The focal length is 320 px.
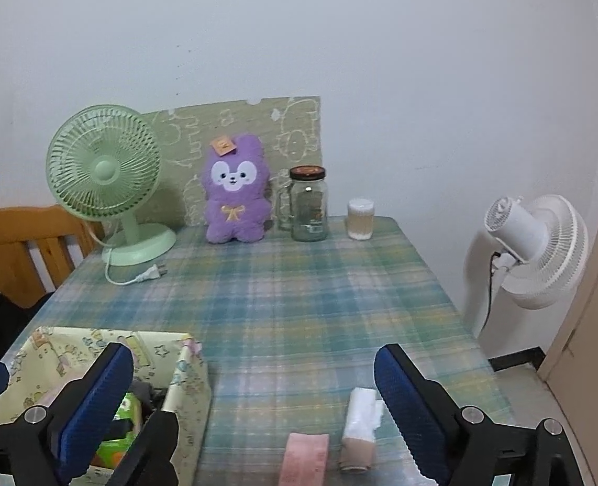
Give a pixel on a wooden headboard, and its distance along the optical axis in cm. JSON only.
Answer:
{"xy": [4, 249], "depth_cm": 68.0}

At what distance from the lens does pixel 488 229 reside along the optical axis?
2.151 ft

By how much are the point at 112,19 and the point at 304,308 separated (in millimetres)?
724

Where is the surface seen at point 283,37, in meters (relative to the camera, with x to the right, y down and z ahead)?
(-0.018, -0.426, 0.574)

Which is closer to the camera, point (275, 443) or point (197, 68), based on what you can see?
point (275, 443)

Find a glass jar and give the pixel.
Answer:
[308,205]

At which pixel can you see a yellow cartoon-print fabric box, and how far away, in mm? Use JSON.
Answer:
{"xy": [193, 385], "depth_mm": 254}

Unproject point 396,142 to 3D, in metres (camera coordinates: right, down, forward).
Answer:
(0.226, -0.228, 0.690)

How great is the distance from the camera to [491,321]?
99.5 cm

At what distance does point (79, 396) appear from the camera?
6.7 centimetres

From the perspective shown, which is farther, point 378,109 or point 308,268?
point 378,109

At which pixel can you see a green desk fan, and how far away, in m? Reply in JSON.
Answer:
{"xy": [107, 181], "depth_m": 0.467}

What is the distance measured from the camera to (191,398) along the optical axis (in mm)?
245

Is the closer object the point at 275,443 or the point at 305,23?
the point at 275,443

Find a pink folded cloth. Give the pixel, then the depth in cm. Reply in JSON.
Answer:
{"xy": [301, 474], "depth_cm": 23.2}

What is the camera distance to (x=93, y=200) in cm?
47.6

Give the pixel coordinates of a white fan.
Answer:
(533,249)

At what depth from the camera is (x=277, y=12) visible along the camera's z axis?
1.791 feet

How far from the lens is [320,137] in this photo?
678 millimetres

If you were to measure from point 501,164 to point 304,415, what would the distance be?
787mm

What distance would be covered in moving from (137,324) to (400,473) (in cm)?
40.0

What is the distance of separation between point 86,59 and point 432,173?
856 mm

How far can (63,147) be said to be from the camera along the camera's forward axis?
417 mm
